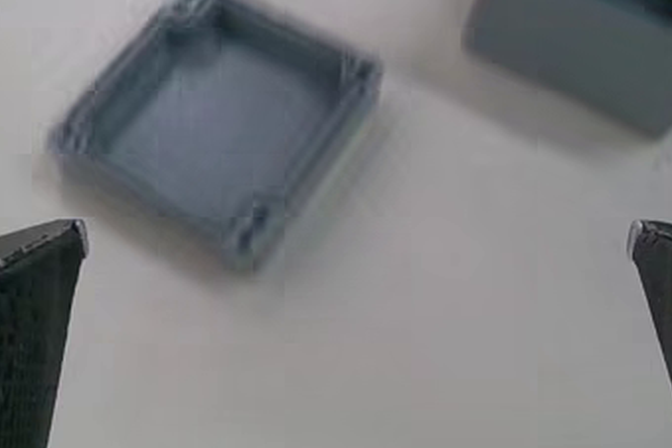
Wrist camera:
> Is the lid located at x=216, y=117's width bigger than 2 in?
Yes
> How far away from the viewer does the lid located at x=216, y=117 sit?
23 cm
